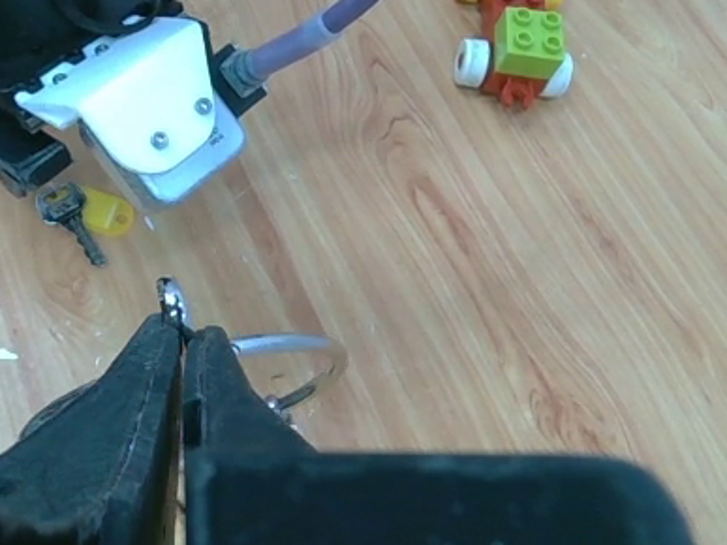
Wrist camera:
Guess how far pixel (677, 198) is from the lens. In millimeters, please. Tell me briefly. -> Its depth is about 496 mm.
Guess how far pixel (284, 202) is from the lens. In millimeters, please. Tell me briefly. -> Its depth is about 439 mm.
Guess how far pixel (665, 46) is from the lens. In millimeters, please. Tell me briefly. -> Its depth is about 539 mm.
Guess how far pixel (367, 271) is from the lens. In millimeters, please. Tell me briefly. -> Its depth is about 435 mm.
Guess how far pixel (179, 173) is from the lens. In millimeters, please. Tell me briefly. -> Its depth is about 262 mm.
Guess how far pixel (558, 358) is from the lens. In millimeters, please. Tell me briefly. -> Its depth is about 442 mm.
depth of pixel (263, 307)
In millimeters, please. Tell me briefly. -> That's 414 mm.
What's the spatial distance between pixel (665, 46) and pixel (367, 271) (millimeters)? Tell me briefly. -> Around 255 mm, point to point.
